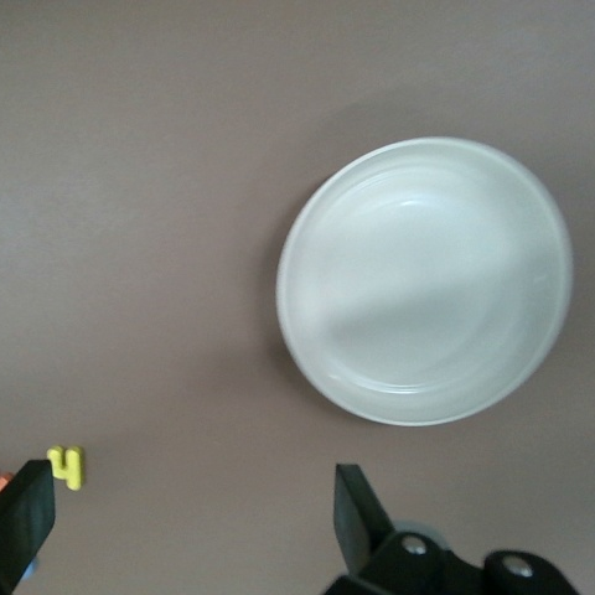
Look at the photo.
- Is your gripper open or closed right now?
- My gripper is open, with its two black fingers spread apart.
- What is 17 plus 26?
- It's 43
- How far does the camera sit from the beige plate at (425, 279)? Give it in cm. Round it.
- Roughly 34 centimeters.
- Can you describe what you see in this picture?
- A round white plate sits on a plain greyish-brown surface, with a small yellow piece shaped like a 4 at the left and black gripper fingers along the bottom edge.
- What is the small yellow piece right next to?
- The left black gripper finger
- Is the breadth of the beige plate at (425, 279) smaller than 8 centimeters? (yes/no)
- No
